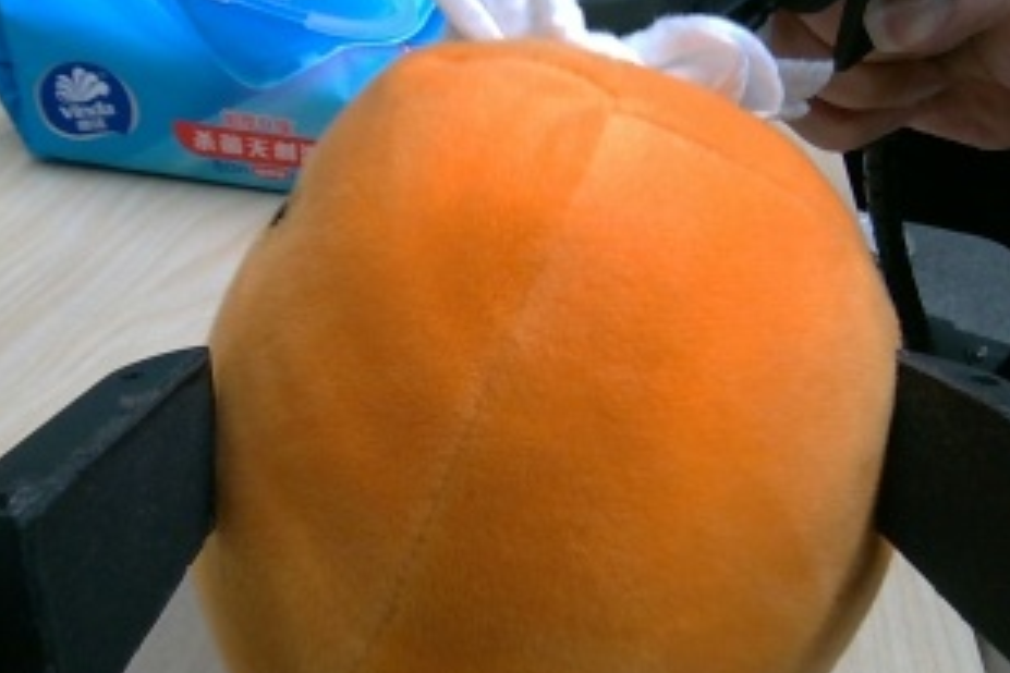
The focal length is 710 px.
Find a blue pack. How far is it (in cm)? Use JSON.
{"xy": [174, 66], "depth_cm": 24.5}
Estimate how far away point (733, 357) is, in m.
0.07
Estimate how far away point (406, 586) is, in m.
0.07
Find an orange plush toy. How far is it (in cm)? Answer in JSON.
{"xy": [557, 331], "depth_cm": 7.0}
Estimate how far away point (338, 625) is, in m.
0.07
